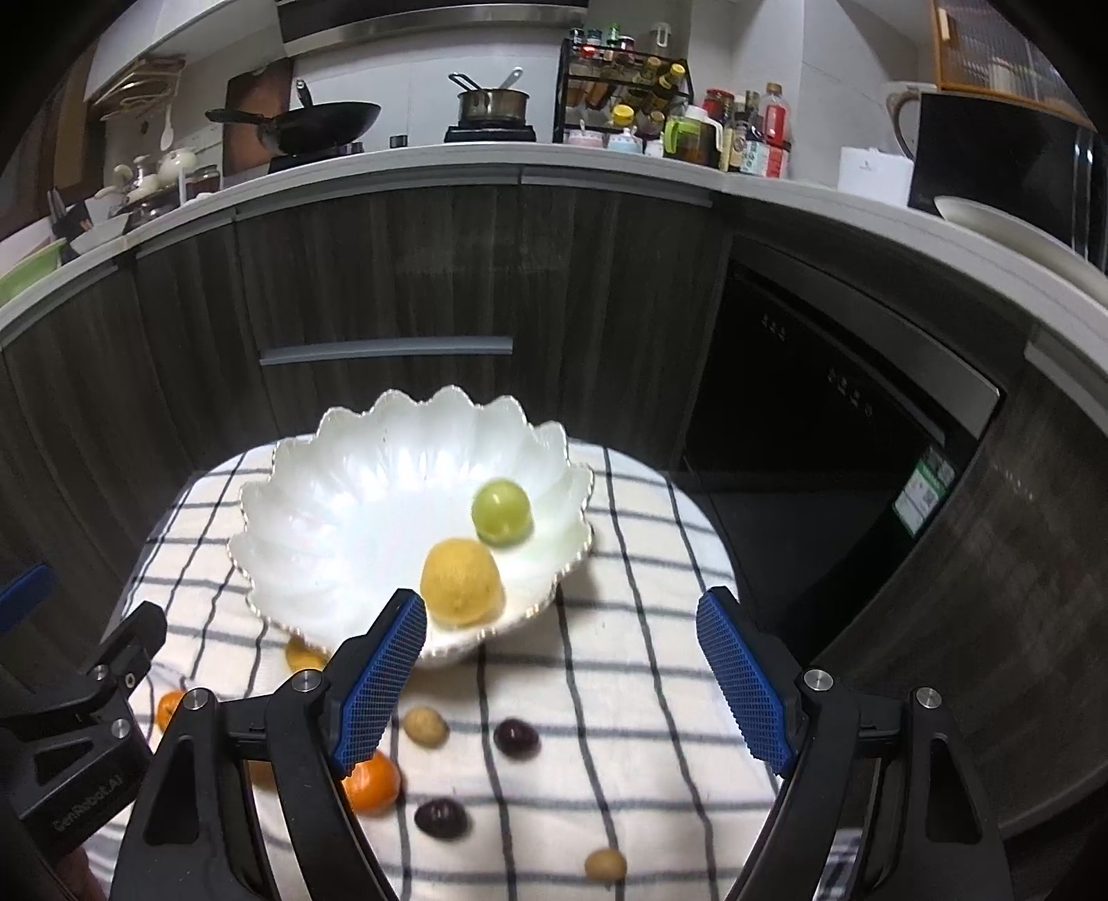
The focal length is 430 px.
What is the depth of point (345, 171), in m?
0.542
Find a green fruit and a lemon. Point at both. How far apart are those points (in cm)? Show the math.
Green fruit: at (502, 508), depth: about 32.9 cm
Lemon: at (459, 583), depth: about 25.8 cm
Offset across the image: about 4.6 cm
Depth offset = 32.9 - 25.8 = 7.1 cm
Total distance = sqrt(offset across the image^2 + depth offset^2) = sqrt(4.6^2 + 7.1^2) = 8.5 cm
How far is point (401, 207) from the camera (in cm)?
62.7
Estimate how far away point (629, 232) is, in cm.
69.6
